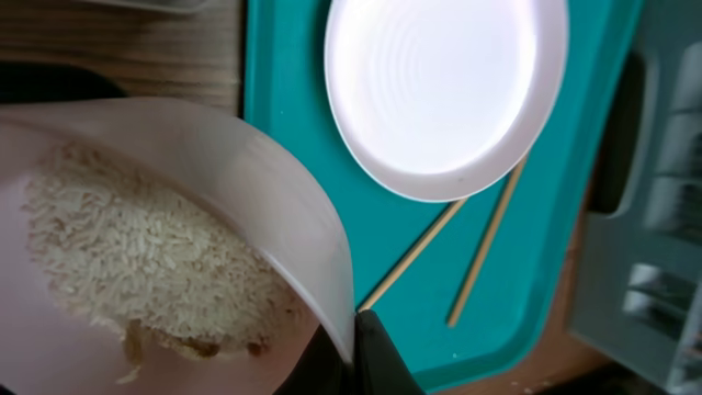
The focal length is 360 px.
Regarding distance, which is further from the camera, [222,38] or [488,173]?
[488,173]

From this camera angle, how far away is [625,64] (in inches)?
12.15

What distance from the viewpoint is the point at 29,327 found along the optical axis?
10.6 cm

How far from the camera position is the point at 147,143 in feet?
0.243

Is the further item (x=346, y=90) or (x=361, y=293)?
(x=361, y=293)

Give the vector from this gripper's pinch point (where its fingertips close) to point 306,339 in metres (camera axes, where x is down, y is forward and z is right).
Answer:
(0.013, 0.022, -0.014)

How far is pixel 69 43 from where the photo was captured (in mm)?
169

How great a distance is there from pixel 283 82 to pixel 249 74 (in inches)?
0.94

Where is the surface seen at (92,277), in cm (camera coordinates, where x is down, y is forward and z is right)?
(2.5, 11.2, -8.3)

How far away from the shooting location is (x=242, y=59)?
20.0 centimetres

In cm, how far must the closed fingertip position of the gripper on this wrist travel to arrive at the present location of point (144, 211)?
7.1

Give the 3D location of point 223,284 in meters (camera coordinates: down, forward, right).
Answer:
(0.028, 0.116, -0.042)

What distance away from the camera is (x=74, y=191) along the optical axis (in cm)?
10.4

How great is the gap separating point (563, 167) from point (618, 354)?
21.6cm

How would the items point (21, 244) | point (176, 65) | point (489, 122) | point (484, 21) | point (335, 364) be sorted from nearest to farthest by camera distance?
point (335, 364) → point (21, 244) → point (176, 65) → point (484, 21) → point (489, 122)

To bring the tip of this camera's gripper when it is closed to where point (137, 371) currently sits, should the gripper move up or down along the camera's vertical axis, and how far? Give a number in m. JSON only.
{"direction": "down", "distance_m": 0.028}

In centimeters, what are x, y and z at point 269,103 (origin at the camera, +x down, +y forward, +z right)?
(-5.6, 21.0, -4.9)

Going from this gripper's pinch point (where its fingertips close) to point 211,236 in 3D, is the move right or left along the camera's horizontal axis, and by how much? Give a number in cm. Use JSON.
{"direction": "left", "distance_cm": 4.3}

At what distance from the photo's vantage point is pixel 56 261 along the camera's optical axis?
0.353 feet

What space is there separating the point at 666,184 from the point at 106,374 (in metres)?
0.401

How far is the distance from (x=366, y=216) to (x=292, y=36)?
129 mm

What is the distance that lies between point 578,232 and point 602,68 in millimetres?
163

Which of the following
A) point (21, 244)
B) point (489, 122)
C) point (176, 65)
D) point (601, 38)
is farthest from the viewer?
point (601, 38)

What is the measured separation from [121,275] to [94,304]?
15mm

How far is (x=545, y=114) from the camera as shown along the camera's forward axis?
0.896 feet

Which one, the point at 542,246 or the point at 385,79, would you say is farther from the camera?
the point at 542,246

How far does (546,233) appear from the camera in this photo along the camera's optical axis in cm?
34.7
